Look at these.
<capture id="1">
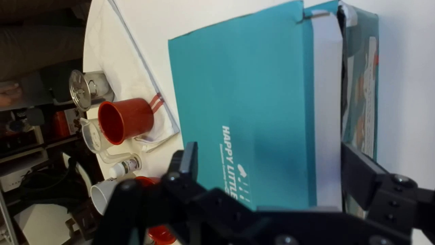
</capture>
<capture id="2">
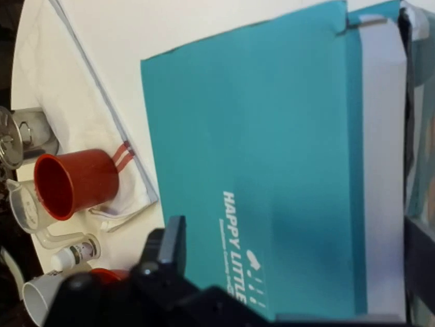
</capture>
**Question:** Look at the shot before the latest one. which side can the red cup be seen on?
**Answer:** left

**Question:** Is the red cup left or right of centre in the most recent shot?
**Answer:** left

